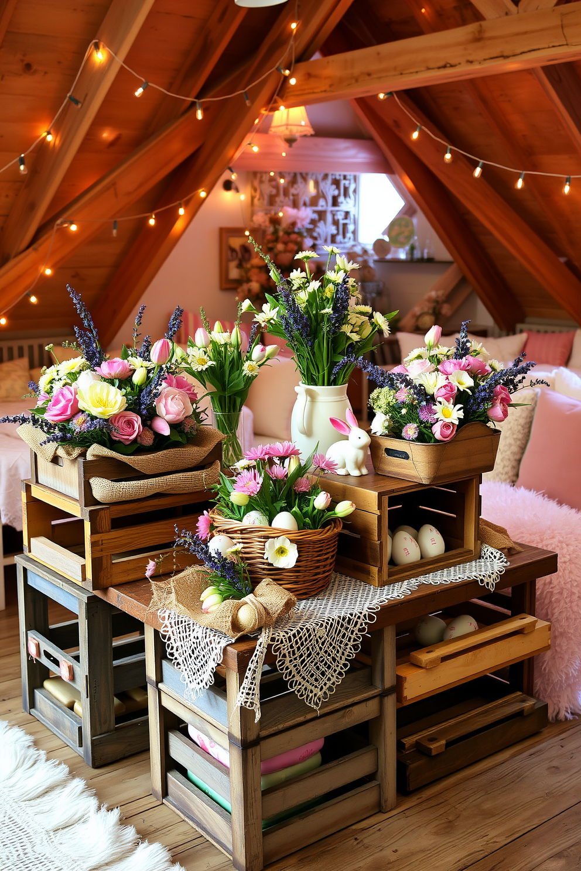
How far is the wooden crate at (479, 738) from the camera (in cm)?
213.5
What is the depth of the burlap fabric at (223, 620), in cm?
165.6
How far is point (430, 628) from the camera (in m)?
2.189
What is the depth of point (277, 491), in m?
1.787
